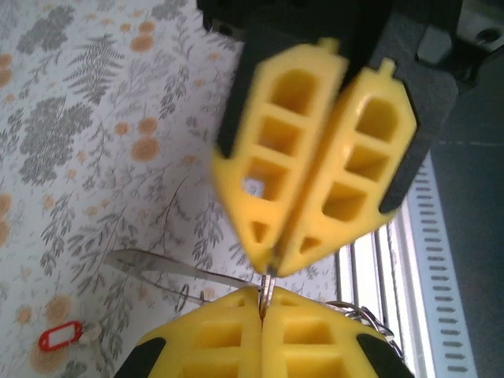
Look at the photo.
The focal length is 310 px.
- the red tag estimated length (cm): 4.7
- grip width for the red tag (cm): 2.2
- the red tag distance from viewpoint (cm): 33.0
